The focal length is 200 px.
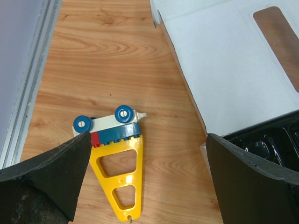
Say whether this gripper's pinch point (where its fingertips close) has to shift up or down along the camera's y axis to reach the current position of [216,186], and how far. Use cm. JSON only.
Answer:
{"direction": "down", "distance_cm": 2.8}

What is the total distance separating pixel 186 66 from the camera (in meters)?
0.307

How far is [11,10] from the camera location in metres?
0.395

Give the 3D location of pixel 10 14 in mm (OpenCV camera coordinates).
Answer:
(-272, -192, 395)

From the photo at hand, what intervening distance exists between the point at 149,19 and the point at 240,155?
362mm

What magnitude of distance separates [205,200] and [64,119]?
27.8 centimetres

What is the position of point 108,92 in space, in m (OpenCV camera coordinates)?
(-0.074, -0.036, 0.369)

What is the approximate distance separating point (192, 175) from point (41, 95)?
0.308 metres

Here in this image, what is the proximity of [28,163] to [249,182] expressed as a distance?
0.097 metres

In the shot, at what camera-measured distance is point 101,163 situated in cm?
34.0

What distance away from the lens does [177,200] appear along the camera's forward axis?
1.045 feet

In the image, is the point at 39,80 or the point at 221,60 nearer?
the point at 221,60

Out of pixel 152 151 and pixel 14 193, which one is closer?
pixel 14 193

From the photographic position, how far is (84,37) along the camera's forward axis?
0.399 metres

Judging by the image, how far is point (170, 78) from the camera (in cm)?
36.5

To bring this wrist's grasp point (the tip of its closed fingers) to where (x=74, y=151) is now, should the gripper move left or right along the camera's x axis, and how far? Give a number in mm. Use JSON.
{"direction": "left", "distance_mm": 42}

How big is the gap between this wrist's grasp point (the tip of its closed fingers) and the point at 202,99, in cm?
16.5

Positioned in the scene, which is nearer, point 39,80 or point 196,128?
point 196,128

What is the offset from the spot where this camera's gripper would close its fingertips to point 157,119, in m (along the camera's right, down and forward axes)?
(0.015, -0.007, 0.202)

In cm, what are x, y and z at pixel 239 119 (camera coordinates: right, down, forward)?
(12.4, 0.9, 27.9)

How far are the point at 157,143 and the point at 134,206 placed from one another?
104 millimetres

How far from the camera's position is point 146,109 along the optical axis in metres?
0.356

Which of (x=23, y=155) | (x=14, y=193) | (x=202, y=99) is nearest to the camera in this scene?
(x=14, y=193)

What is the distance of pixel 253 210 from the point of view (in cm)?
8.3

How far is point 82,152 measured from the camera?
0.421 feet

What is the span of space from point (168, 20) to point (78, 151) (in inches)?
11.19

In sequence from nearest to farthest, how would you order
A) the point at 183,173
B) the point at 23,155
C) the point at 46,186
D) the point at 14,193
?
the point at 14,193, the point at 46,186, the point at 183,173, the point at 23,155
